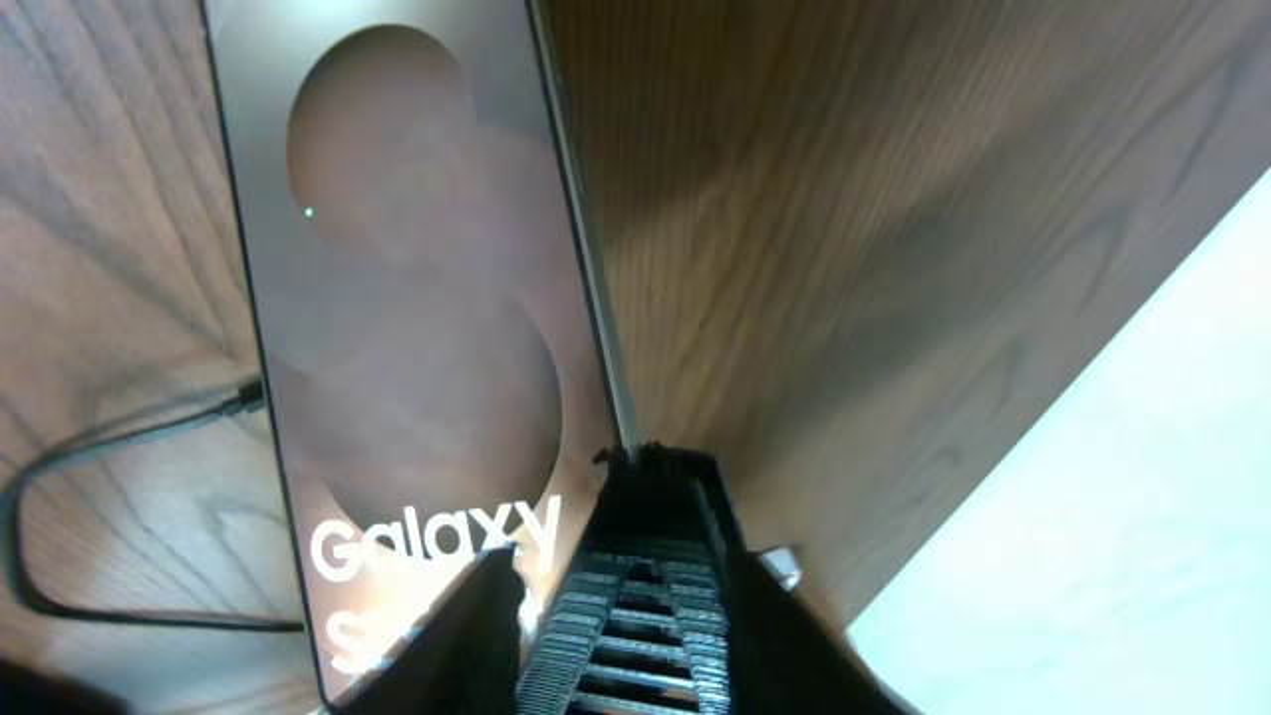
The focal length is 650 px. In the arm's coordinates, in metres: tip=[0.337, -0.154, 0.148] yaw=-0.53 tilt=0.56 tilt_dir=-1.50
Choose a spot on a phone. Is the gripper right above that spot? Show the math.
Phone: at (447, 388)
Going straight down, the gripper lands at: (570, 399)
Offset right in the picture ≈ -0.021 m
Offset up in the picture ≈ -0.006 m
Picture right, in the arm's axes = (cos(yaw), sin(yaw)) = (cos(-0.53), sin(-0.53)) = (0.863, -0.506)
Picture up, in the arm's axes = (-sin(yaw), cos(yaw)) = (0.506, 0.863)
Move = offset right · picture right + offset up · picture up = -0.021 · (0.863, -0.506) + (-0.006) · (0.506, 0.863) = (-0.021, 0.005) m
Goal = tip + move = (0.337, -0.154) + (-0.021, 0.005) = (0.316, -0.149) m
Length of the move = √((-0.021)² + 0.005²) = 0.022 m
Lined up (within 0.02 m)? 0.022 ≥ 0.02, so no
